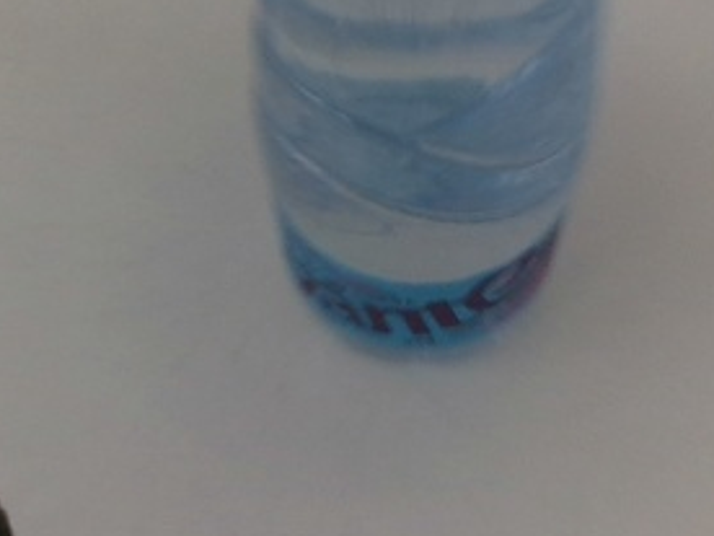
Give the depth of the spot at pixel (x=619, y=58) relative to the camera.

34.7 centimeters

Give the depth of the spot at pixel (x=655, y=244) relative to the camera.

32.2 centimeters

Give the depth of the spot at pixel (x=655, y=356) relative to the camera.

30.9 centimeters

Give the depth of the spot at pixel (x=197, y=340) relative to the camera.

31.0 centimeters

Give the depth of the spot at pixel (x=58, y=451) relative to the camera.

29.8 centimeters

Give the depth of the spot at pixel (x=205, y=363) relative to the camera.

30.7 centimeters

